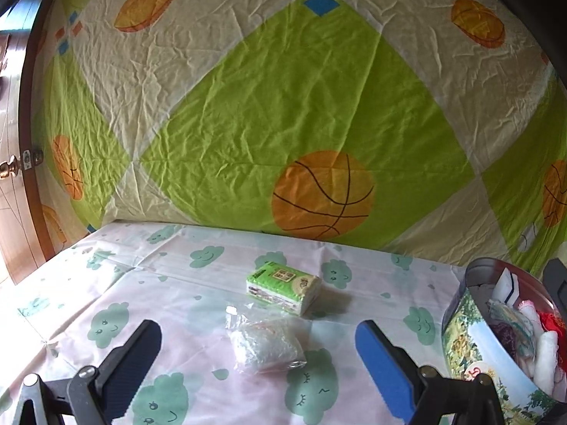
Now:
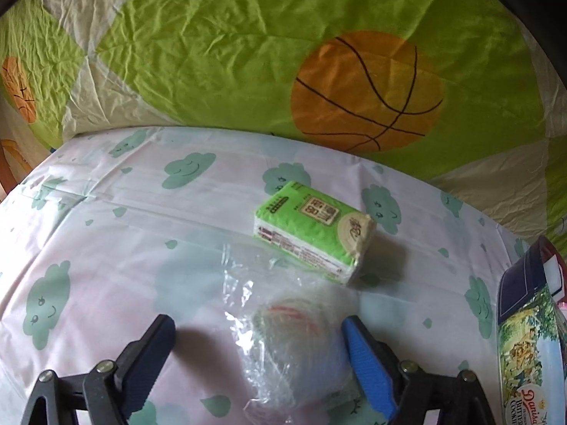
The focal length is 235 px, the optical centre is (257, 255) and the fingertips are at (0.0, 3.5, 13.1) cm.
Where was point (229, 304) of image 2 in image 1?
[231, 325]
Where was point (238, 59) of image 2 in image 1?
[237, 181]
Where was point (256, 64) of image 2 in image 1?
[248, 185]
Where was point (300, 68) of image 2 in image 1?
[275, 185]
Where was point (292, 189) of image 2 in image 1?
[268, 266]
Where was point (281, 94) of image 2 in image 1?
[265, 204]
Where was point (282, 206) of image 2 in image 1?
[262, 274]
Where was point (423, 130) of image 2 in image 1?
[365, 212]
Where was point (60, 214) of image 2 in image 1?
[116, 274]
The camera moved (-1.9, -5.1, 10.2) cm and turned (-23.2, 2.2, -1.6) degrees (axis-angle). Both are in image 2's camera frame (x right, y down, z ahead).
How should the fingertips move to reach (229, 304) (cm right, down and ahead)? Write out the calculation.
Same point in image 1: (231, 325)
Lens distortion: small
Corrected for the turn = (231, 325) rotated by (23.2, -2.2, 1.6) degrees = (222, 227)
Shift in y = 227 - 304 = -77 px
Pixels from centre = 227 - 255 = -28 px
Depth = (focal length × move down - pixels from centre × move ahead) / shift = (235 × (-5.1) - (-28) × 10.2) / (-77) = (-1198.5 - (-285.6)) / (-77) = -912.9 / (-77) = 11.9 cm
Right of the camera = (x - centre x) × depth / focal length = (229 - 257) × 11.9 / 235 = -1.4 cm
Down from the camera = (y - centre y) × depth / focal length = (304 - 255) × 11.9 / 235 = 2.5 cm
Offset = (right, down, depth) - fingertips = (-1.4, 2.5, 11.9) - (0.0, 3.5, 13.1) = (-1.4, -1.0, -1.2) cm
Would the fingertips close on that exact spot? maybe
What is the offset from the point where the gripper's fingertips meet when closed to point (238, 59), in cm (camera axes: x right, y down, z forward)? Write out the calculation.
Same point in image 1: (237, 181)
Lens distortion: too large to triangulate
Estimated depth ≈ 15.8 cm
Right of the camera ≈ -1.7 cm
Down from the camera ≈ -17.8 cm
Offset = (right, down, depth) - fingertips = (-1.7, -17.8, 15.8) - (0.0, 3.5, 13.1) = (-1.7, -21.3, 2.7) cm
Would the fingertips close on that exact spot? no
